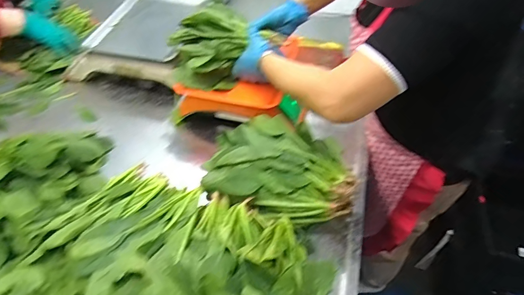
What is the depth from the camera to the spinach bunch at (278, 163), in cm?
70.8
